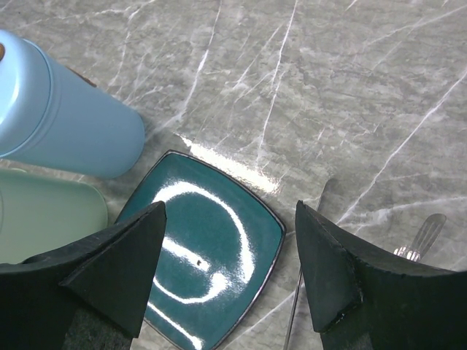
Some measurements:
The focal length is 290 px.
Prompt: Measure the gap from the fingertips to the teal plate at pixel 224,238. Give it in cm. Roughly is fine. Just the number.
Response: 17

